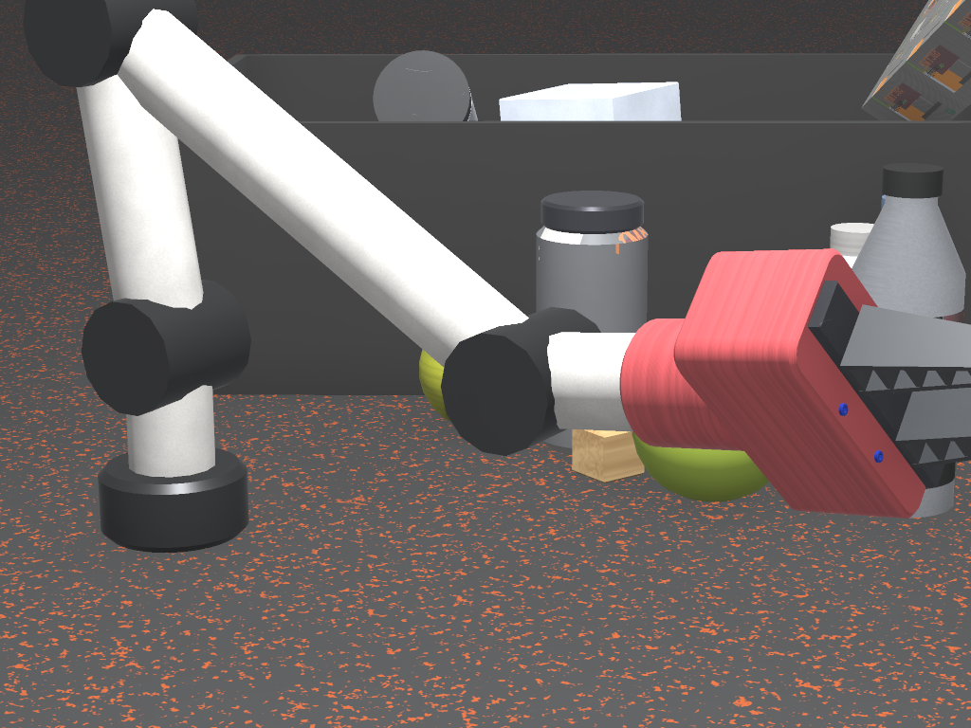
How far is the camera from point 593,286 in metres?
1.119

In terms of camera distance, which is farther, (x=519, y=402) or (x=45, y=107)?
(x=45, y=107)

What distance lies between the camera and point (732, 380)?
799 millimetres

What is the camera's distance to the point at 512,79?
5.298 ft

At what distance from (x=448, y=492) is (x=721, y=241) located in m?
0.268

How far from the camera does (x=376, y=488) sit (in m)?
1.095

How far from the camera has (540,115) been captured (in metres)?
1.401

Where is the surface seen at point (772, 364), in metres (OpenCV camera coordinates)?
(0.109, 0.000, 0.780)

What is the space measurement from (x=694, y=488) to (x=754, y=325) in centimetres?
26.7

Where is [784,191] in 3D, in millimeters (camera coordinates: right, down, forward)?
(180, -104, 1237)

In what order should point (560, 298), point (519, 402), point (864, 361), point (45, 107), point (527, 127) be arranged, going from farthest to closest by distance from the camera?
1. point (45, 107)
2. point (527, 127)
3. point (560, 298)
4. point (519, 402)
5. point (864, 361)

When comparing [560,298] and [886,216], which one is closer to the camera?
[886,216]

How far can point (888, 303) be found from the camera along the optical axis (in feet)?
3.345

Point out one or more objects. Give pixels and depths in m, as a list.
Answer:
- cube (605, 455): 1.095 m

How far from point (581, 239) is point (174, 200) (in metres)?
0.242

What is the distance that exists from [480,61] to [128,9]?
0.684 meters

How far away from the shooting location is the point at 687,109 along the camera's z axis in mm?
1616

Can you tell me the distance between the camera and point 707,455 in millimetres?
1032
